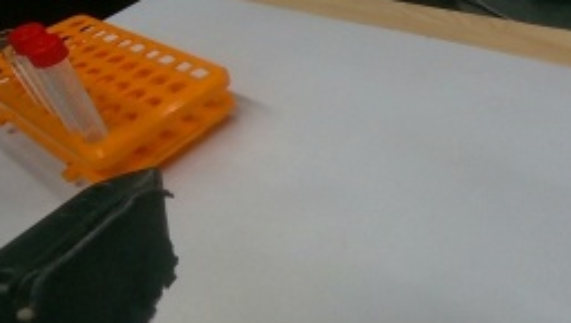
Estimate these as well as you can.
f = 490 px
How long would a straight line from the spot at pixel (271, 21) to the spot at pixel (43, 206) be, in centimetres? Return JSON. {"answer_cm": 29.5}
Estimate the camera's range to the spot at pixel (375, 47). Measure in centimetres. Return JSON. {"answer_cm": 45.5}
Need the farther of the spot at pixel (134, 297) and the spot at pixel (271, 21) from the camera. Return JSON. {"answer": "spot at pixel (271, 21)"}
